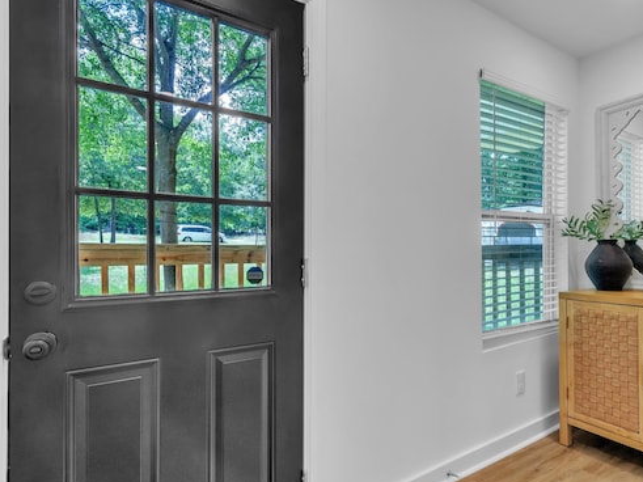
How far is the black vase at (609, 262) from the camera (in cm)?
244.5
